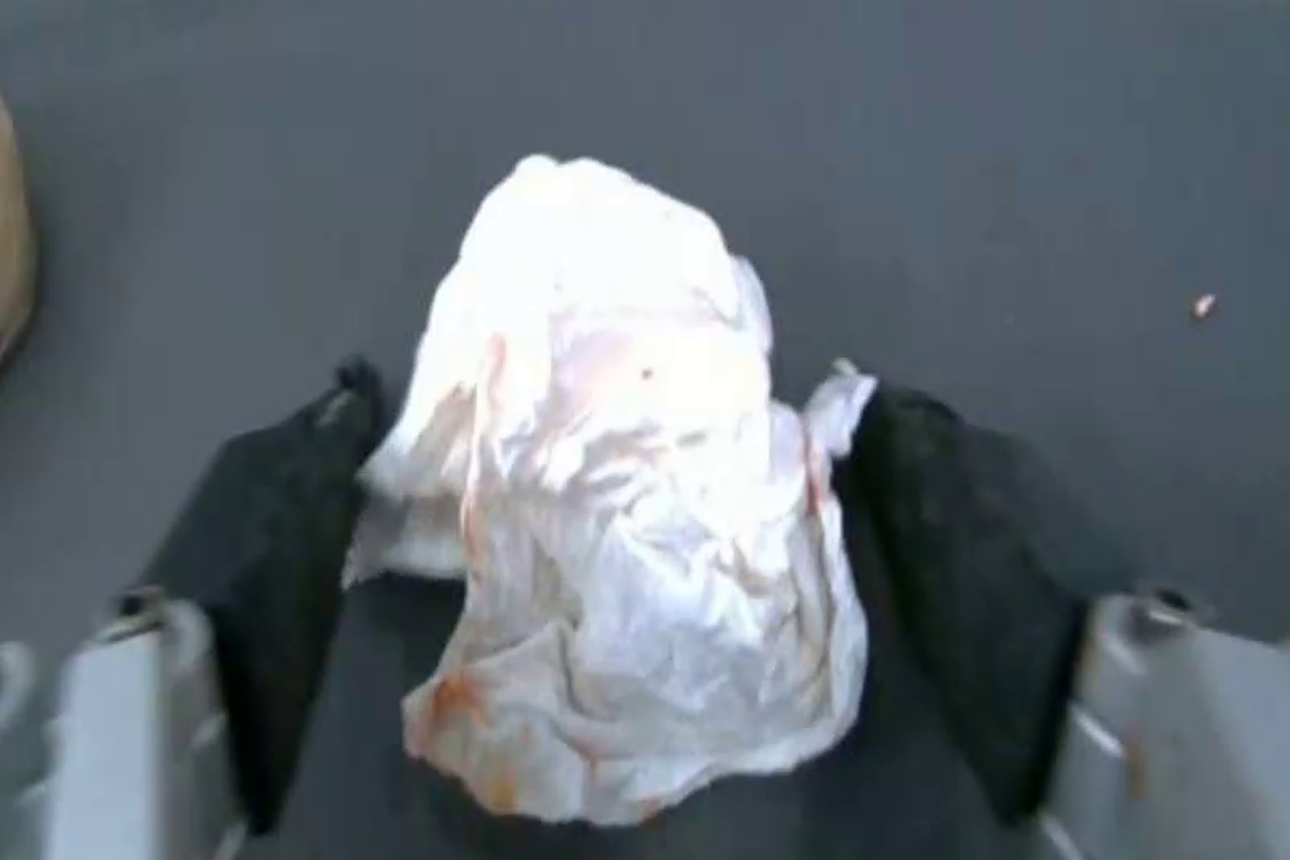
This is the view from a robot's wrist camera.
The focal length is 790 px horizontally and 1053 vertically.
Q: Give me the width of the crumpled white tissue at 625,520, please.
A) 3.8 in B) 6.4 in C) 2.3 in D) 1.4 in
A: C
